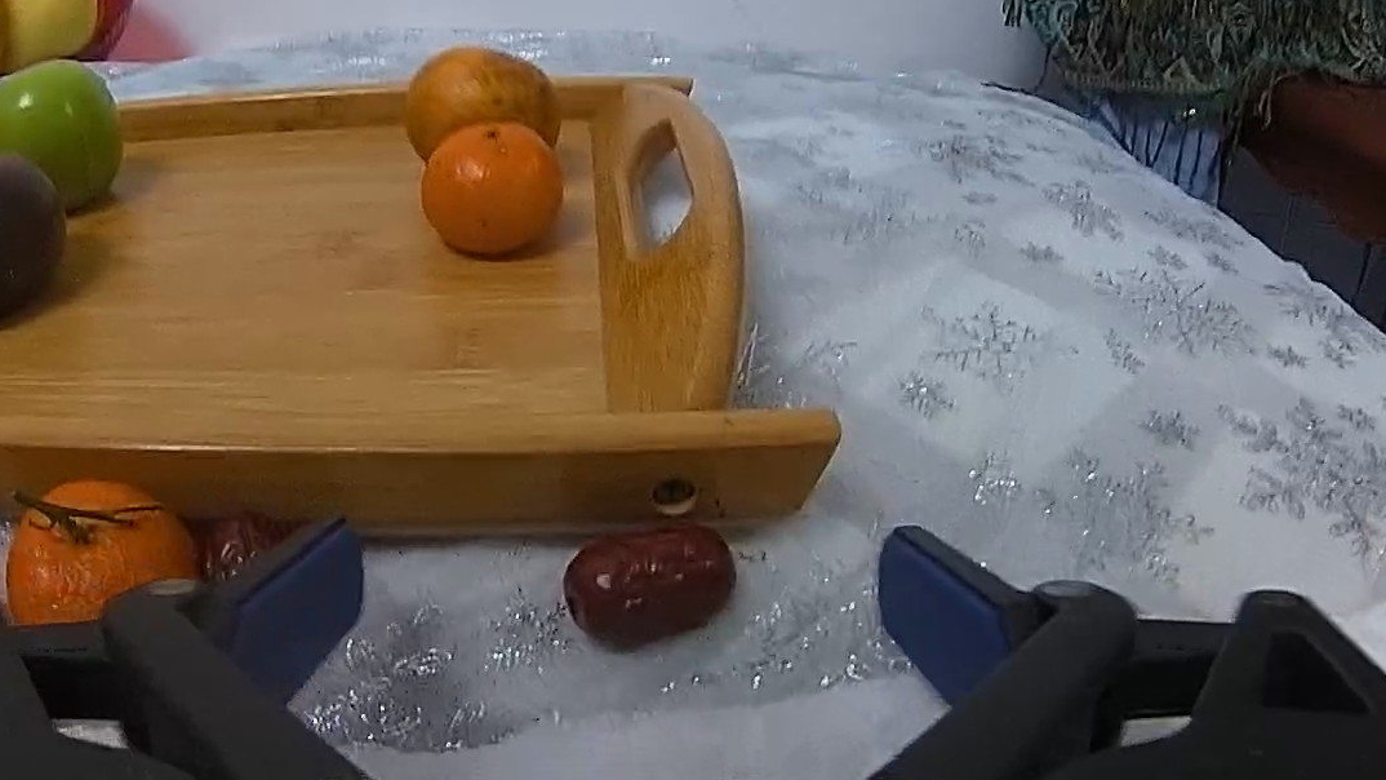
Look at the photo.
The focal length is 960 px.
Whats the length of the red date near x=638, y=586
3.1 cm
how far apart the big orange near x=494, y=178 and the green apple near x=50, y=115
17.7 cm
Would you mind estimating how wide the red date near x=638, y=586 is?
2.1 cm
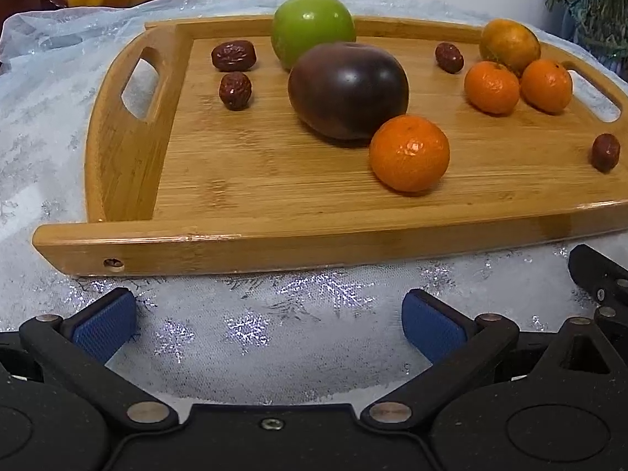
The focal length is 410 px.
how far apart the bamboo tray near x=195, y=187 and the dark purple fruit near x=345, y=88
8.6 cm
Would you mind estimating how wide the dark purple fruit near x=345, y=88 is?
6.3 cm
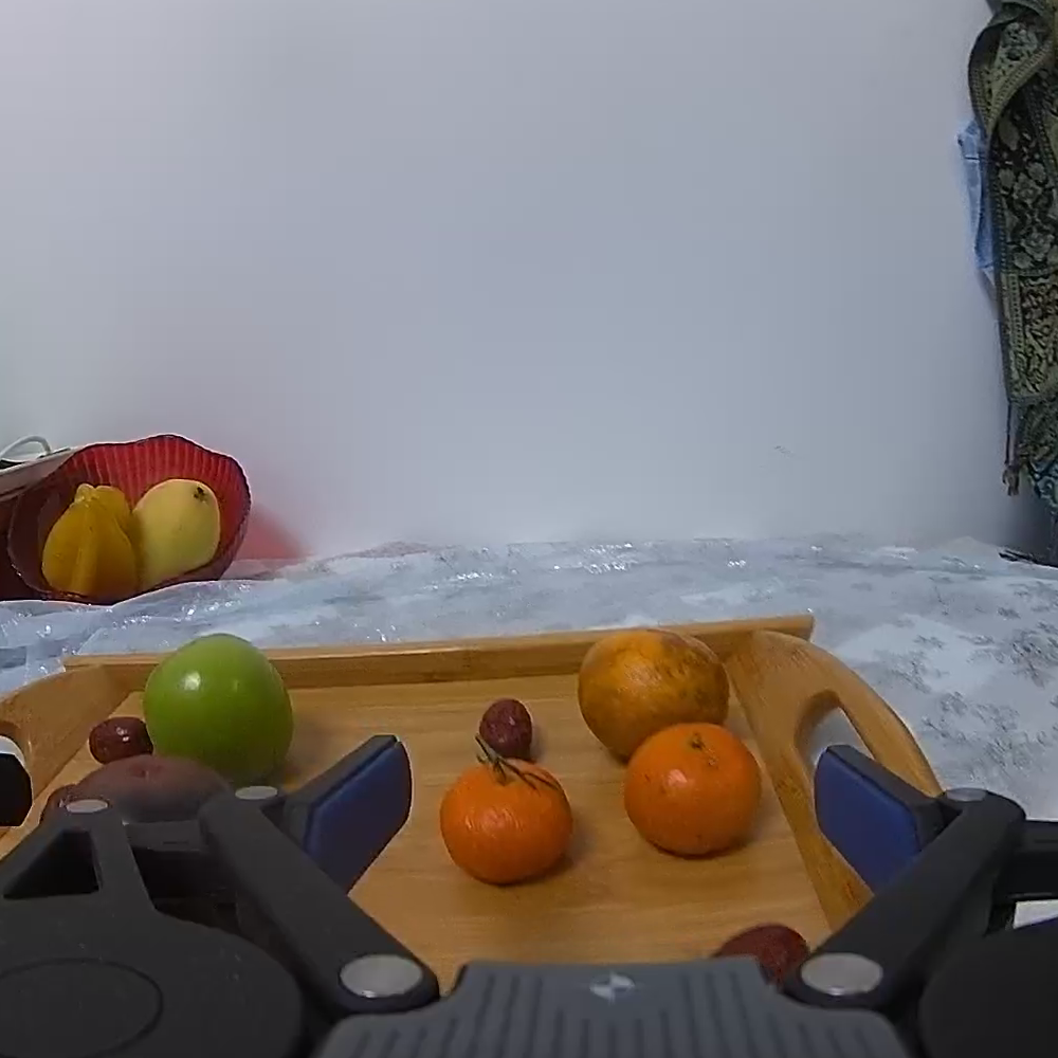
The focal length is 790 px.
how far apart the red bowl near x=139, y=464 and the orange near x=691, y=784
63.2 cm
Would you mind estimating how wide the orange near x=691, y=784 is?
4.2 cm
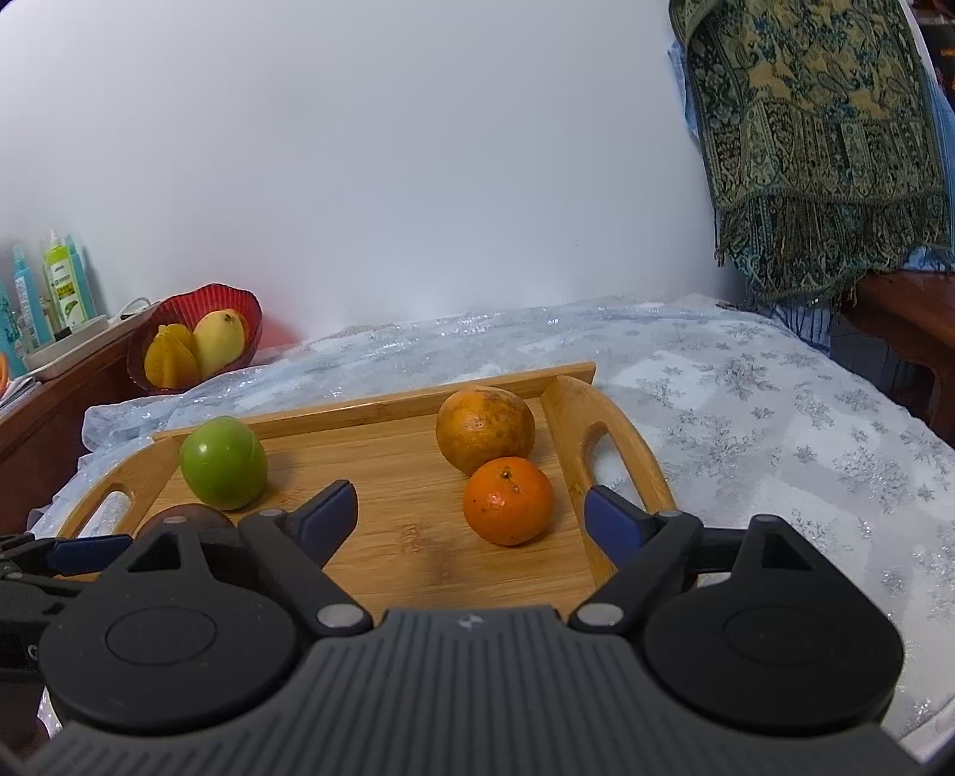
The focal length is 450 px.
how far apart the small orange near x=508, y=496 and the tray handle near x=147, y=470
29.6 cm
Would you mind estimating how wide the small orange near x=508, y=496 is?
4.1 cm
